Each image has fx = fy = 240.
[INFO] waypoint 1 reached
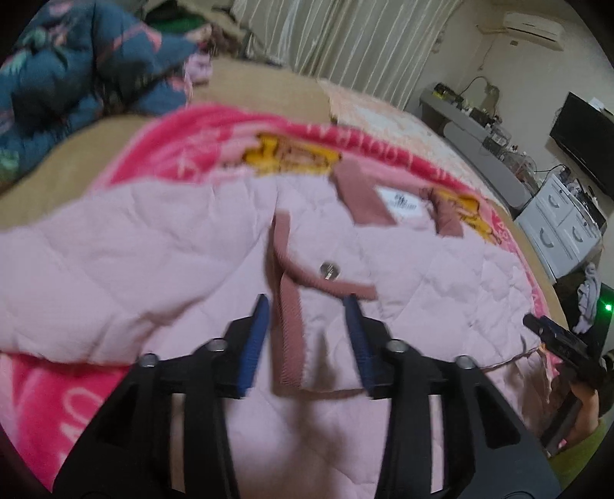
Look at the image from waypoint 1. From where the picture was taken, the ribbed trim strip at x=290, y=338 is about 138 millimetres away.
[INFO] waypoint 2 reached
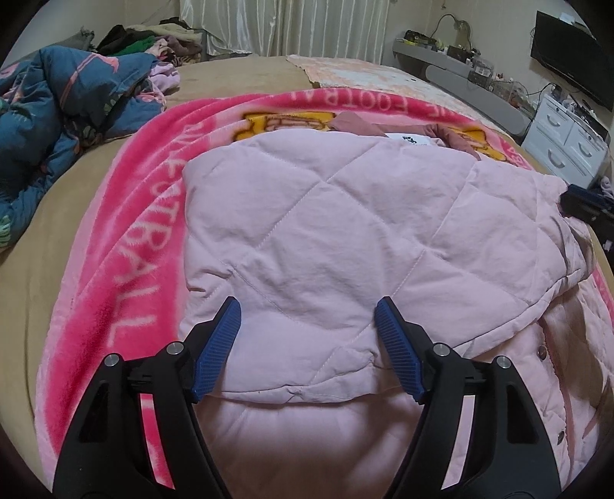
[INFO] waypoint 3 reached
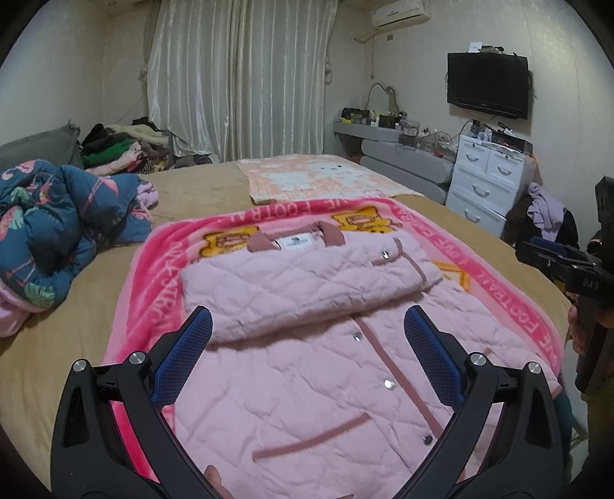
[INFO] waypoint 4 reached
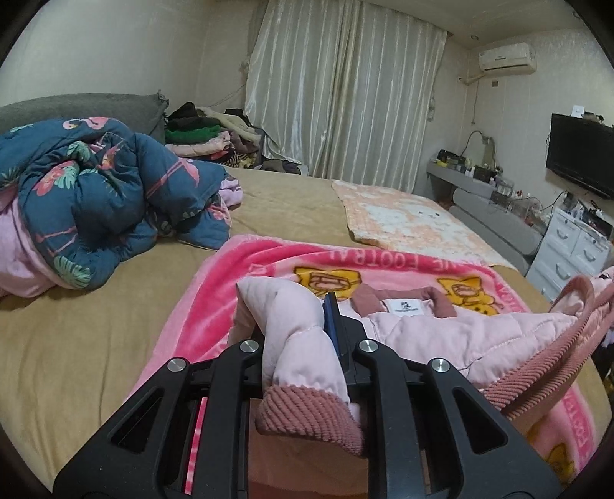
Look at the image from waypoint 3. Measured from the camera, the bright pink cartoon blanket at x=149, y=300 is 420 millimetres away.
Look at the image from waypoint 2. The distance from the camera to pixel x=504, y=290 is 92 millimetres.
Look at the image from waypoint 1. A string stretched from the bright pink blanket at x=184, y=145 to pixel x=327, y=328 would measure 338 millimetres.
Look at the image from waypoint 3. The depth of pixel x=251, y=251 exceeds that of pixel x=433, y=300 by 124 millimetres.
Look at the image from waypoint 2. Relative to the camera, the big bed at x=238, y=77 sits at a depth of 660 millimetres.
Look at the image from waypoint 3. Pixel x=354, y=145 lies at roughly 2799 millimetres from the camera.
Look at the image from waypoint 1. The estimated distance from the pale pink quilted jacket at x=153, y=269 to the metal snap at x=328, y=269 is 134 millimetres.
